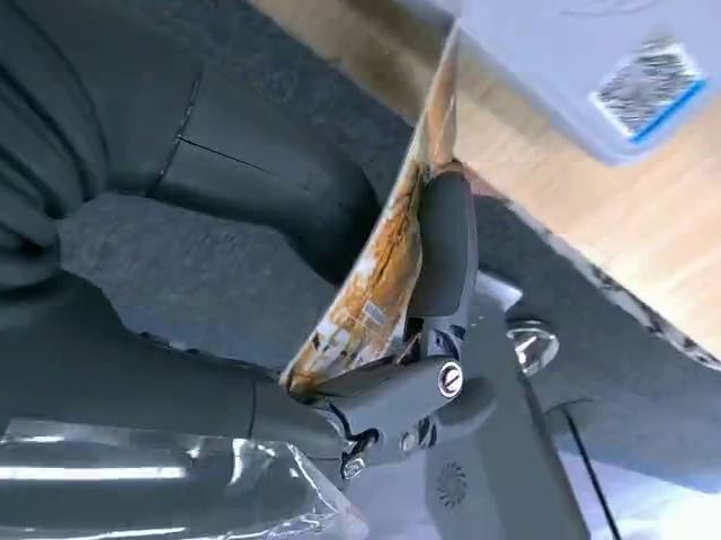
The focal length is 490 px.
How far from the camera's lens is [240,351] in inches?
58.69

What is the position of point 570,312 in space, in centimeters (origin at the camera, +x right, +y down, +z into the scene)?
(67.6, 13.6, 151.7)

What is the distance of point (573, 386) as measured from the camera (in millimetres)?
1870

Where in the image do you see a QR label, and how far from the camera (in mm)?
(647, 83), 116 mm

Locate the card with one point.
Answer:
(371, 295)

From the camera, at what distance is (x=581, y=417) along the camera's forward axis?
6.860ft

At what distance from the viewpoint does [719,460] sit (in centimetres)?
279.9

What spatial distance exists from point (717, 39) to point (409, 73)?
0.255ft

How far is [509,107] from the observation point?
15.0 cm

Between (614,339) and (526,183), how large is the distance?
173.7 centimetres

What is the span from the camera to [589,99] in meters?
0.118

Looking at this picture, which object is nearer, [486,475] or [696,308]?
[696,308]

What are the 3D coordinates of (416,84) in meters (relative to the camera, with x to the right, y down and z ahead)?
(0.017, -0.055, 0.143)

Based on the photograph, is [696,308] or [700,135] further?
[696,308]

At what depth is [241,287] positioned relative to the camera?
129.4 centimetres

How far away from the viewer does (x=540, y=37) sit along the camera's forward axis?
0.350 ft

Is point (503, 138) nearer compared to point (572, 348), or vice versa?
point (503, 138)

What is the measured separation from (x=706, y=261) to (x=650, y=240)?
4.0cm

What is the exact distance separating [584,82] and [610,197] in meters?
0.081
